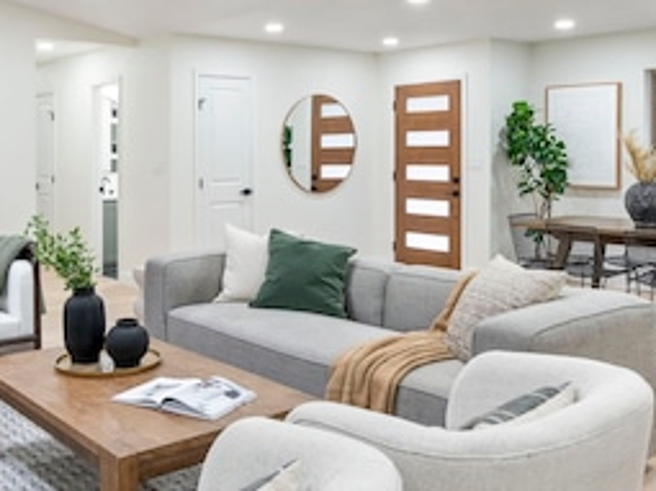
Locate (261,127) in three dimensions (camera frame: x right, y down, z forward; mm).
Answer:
(-656, -1158, 7598)

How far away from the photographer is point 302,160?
26.2ft

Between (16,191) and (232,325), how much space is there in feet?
10.6

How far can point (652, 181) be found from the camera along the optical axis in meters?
5.36

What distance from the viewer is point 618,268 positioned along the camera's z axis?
5.56 meters

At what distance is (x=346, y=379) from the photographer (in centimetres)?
304

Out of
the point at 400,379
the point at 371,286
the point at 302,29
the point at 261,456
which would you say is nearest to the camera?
the point at 261,456

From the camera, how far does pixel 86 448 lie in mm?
2381

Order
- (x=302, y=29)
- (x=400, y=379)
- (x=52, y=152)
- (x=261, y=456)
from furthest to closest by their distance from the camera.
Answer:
(x=52, y=152) > (x=302, y=29) > (x=400, y=379) > (x=261, y=456)

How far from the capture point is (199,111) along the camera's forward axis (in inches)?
279

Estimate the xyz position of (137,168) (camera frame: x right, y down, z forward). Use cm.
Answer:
(-176, -72, 723)

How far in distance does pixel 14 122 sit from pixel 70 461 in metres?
3.74

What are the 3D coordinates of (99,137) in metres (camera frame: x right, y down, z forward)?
(-2.39, -1.13, 8.10)

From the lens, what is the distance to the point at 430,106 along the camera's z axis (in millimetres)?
7965

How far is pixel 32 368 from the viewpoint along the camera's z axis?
3061mm

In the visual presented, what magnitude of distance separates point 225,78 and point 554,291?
488 cm

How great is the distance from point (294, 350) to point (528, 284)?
98 cm

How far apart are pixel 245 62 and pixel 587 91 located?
10.4ft

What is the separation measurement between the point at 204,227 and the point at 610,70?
12.8 feet

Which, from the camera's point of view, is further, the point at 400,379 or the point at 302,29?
the point at 302,29

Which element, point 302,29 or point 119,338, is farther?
point 302,29

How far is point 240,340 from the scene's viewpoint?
3629mm

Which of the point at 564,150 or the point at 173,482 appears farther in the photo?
the point at 564,150
